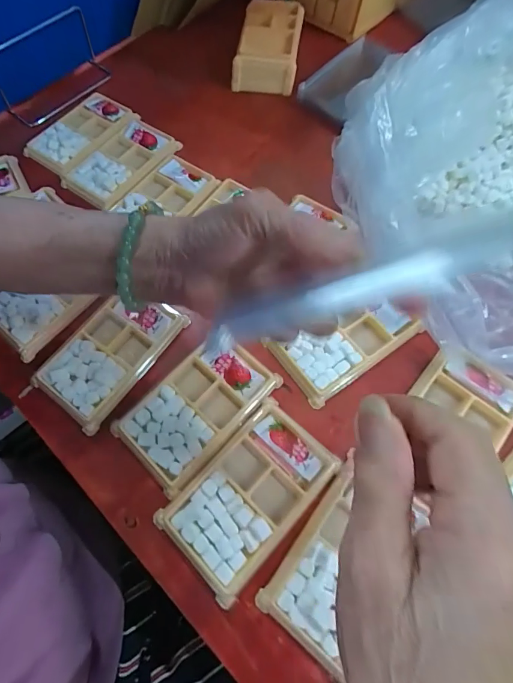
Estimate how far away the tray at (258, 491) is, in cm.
30.6
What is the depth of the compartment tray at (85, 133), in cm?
50.4
